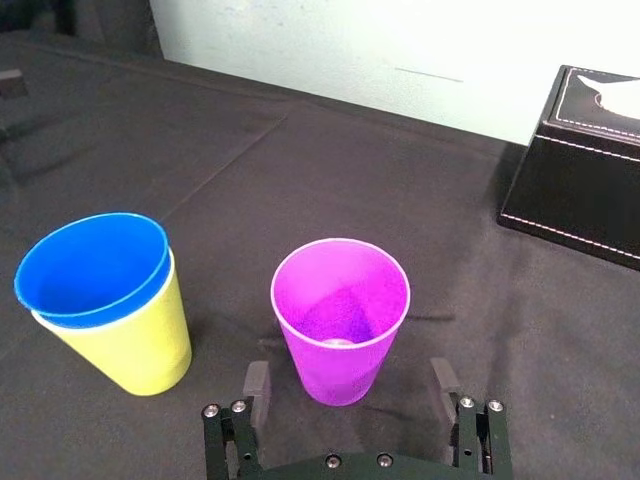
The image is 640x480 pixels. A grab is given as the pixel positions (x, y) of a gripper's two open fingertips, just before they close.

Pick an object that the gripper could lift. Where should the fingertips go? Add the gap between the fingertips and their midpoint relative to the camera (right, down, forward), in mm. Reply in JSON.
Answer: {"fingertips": [[254, 316], [422, 328]], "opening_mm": 85, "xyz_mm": [7, 39, 200]}

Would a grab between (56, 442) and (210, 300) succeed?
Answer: No

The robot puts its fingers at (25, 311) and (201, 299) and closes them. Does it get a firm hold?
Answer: Yes

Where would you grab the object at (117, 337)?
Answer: [[23, 346], [195, 258]]

